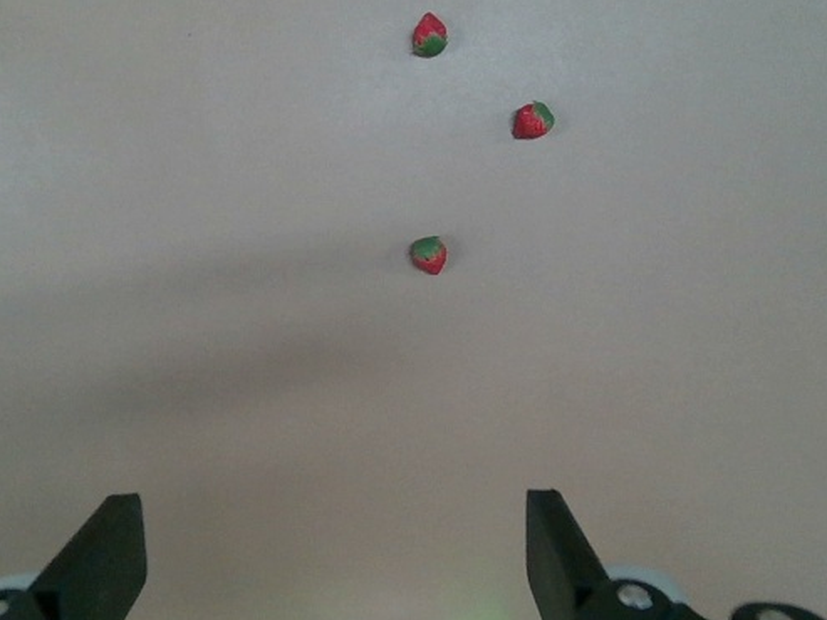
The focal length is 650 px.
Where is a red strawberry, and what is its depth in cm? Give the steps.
Position in the image: (431, 36)
Edge pixels: (430, 14), (430, 56)
Span in the image = 56 - 14 = 42 px
Physical span ≈ 3.6 cm
Distance from the camera = focal length * physical span / span in the image = 650 * 3.6 / 42 = 55.7 cm
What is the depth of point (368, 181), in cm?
61.8
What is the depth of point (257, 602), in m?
0.71
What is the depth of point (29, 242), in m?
0.63
